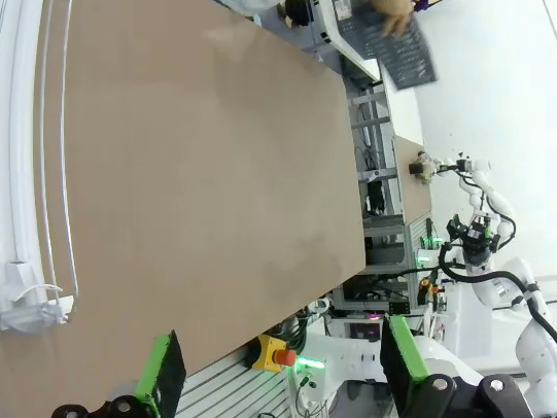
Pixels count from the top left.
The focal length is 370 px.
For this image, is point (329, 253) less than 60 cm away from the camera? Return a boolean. false
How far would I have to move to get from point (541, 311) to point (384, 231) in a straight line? Just about 2089 mm.
